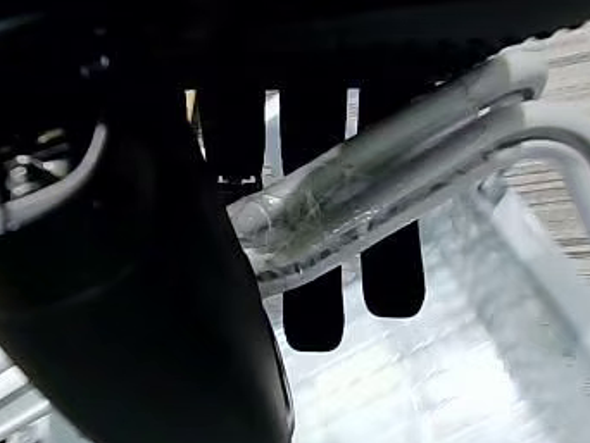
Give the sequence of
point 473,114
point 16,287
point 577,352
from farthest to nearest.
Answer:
point 577,352 > point 473,114 > point 16,287

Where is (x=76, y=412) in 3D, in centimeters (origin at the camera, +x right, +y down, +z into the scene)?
(-2.8, 2.5, 6.5)

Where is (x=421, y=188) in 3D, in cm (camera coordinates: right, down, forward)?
(2.2, -0.6, 9.4)

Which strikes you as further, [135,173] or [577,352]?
[577,352]

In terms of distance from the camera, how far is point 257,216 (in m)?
0.09

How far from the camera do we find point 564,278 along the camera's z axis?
0.21 metres

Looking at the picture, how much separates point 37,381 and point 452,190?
0.244 ft

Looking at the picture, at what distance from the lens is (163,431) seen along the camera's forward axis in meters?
0.07

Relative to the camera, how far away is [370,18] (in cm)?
5.7

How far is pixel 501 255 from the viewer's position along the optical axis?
0.817ft

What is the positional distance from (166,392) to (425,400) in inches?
13.67

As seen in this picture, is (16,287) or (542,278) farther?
(542,278)

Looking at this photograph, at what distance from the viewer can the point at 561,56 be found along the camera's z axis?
81.5cm

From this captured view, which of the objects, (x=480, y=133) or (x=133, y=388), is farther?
(x=480, y=133)

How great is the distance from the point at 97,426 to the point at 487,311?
0.31 meters

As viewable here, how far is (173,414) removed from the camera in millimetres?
71

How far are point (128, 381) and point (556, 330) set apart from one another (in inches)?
7.74

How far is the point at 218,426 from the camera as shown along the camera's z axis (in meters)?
0.07

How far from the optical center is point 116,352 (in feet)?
0.20

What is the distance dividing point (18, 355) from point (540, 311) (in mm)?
217

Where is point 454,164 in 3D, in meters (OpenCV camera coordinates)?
(0.028, -0.010, 0.094)

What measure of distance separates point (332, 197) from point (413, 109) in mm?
20

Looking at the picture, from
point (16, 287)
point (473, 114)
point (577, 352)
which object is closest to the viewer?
point (16, 287)
